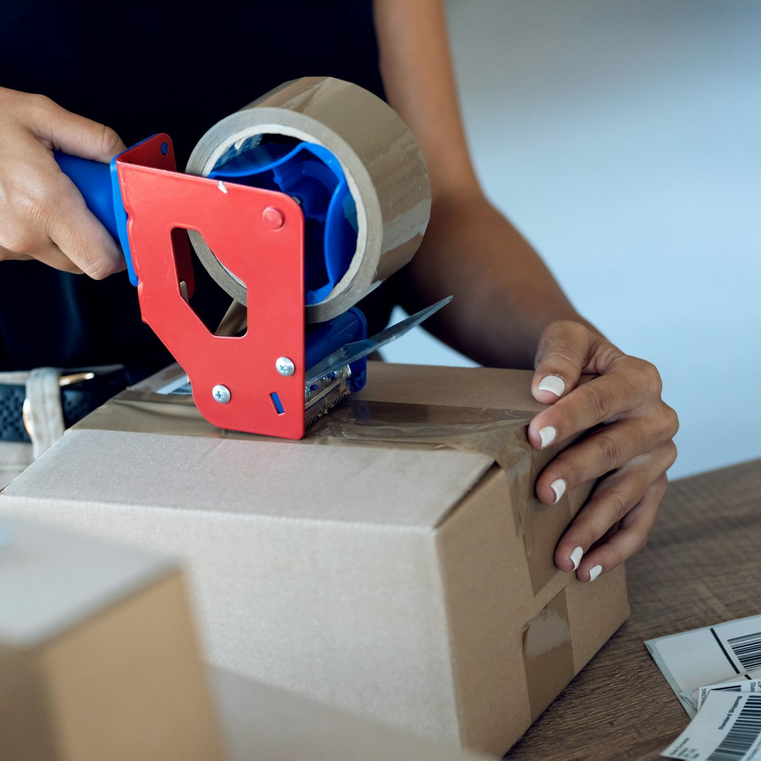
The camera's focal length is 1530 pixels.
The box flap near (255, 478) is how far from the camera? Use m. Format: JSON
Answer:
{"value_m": 0.659}
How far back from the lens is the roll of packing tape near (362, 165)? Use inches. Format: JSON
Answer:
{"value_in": 25.5}
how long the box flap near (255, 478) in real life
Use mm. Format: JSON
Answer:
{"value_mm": 197}
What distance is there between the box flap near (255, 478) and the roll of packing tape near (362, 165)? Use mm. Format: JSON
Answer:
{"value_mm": 141}
